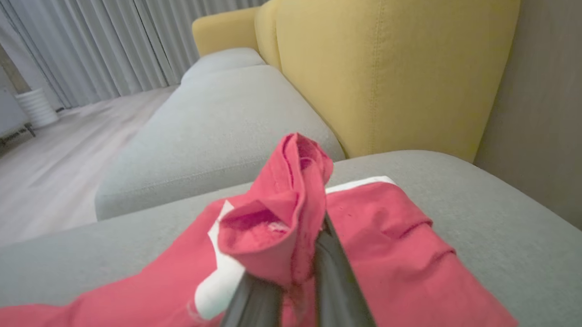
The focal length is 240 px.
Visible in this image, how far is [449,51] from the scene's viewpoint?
15.98 inches

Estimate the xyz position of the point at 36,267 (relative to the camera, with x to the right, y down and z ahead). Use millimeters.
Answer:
(-302, 123, 264)

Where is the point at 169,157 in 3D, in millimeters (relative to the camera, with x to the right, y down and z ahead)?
(-263, -13, 522)

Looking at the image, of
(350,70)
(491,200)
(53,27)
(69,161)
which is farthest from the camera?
(53,27)

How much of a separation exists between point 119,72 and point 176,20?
99.2cm

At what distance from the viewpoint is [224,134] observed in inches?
22.12

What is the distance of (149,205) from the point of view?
0.473 m

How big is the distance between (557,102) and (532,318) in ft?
1.473

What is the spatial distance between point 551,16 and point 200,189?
0.707m

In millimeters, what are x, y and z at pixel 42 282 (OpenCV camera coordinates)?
(-270, 128, 240)

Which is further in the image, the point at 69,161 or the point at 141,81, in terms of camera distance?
the point at 141,81

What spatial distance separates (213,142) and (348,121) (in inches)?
12.06

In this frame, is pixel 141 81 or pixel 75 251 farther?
pixel 141 81

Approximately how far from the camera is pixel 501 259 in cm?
19.6

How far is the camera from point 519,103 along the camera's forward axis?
462 mm

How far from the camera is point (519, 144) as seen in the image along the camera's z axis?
1.557 ft

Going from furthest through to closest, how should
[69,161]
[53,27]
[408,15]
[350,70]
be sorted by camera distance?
[53,27], [69,161], [350,70], [408,15]

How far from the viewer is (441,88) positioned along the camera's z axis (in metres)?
0.436

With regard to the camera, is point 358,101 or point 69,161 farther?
point 69,161

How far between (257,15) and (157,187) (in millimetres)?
2094

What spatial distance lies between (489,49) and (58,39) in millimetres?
4109

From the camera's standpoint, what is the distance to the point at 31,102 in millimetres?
2374

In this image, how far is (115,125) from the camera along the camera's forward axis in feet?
6.846
